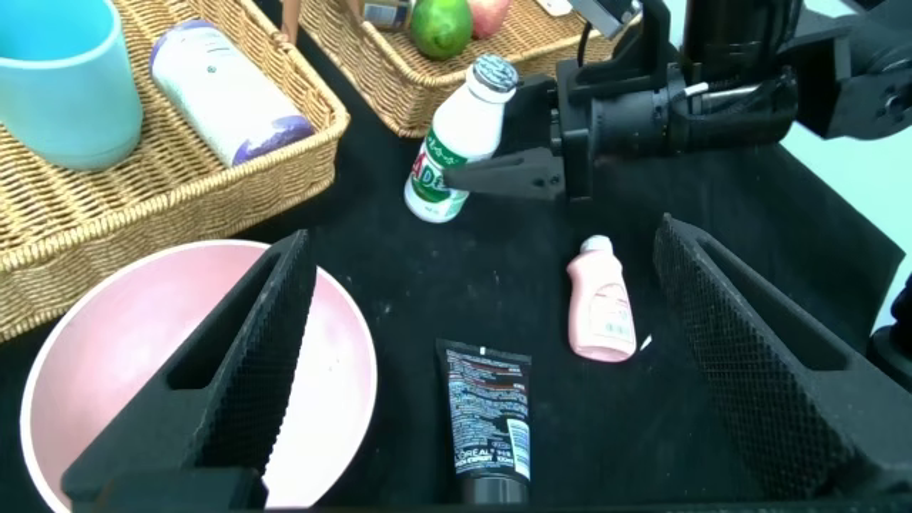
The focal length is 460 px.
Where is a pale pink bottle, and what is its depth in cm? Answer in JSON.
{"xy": [603, 337], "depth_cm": 35.8}
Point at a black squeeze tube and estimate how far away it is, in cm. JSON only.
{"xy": [486, 372], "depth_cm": 32.6}
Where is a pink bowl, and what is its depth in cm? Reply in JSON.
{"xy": [116, 337], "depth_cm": 23.5}
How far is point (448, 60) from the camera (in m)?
0.506
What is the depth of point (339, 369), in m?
0.274
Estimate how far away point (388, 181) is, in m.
0.398
